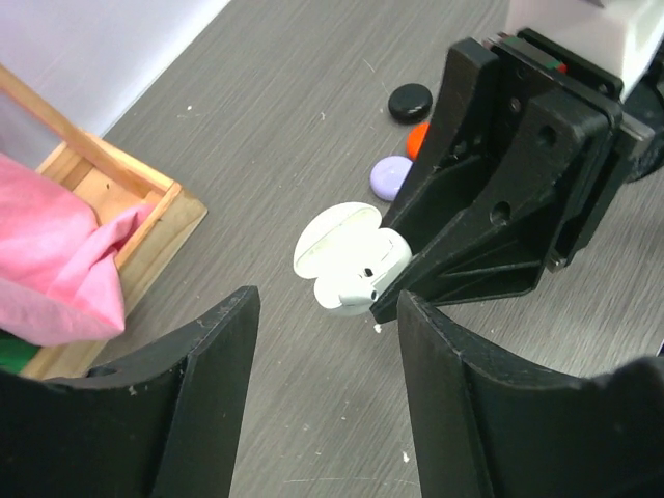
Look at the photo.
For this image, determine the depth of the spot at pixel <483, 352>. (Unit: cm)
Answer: 8.8cm.
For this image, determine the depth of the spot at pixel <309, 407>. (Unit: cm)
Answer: 35.2cm.
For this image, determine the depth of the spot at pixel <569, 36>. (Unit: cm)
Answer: 14.2cm.
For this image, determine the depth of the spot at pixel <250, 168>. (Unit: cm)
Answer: 49.3cm.
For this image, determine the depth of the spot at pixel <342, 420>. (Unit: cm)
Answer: 34.1cm.
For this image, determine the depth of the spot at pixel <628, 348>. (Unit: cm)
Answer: 30.7cm.
